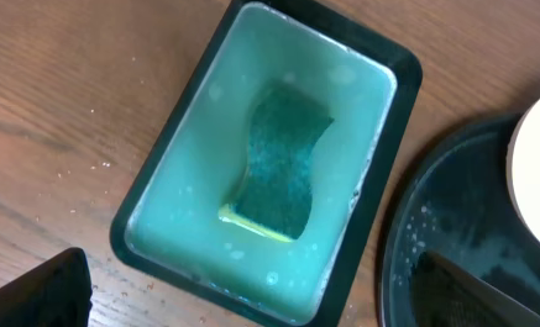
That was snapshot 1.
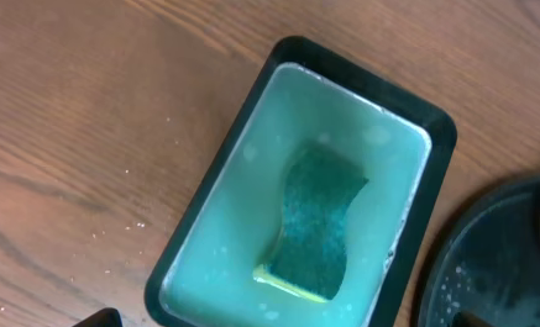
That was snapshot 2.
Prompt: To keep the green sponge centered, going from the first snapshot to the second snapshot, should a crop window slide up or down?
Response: Down.

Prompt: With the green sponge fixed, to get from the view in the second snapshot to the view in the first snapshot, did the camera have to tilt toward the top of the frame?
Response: No.

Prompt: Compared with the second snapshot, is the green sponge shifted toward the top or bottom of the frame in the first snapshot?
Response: Top.

